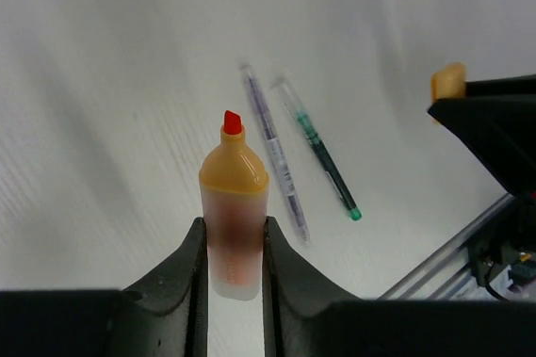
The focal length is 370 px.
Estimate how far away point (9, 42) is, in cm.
19.4
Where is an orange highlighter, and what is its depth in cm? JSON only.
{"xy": [233, 177], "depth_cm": 12.1}
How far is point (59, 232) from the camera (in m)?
0.221
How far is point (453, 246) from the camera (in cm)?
40.8
